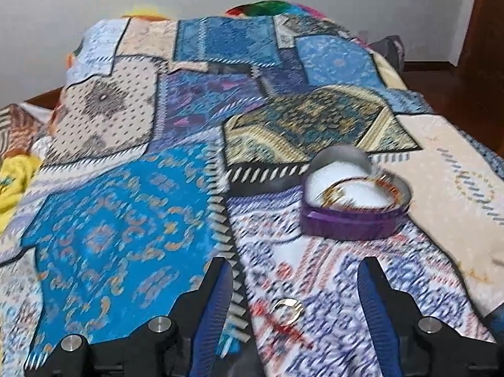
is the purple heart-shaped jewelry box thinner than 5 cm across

no

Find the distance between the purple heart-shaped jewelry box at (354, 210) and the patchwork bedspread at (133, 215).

20.1 cm

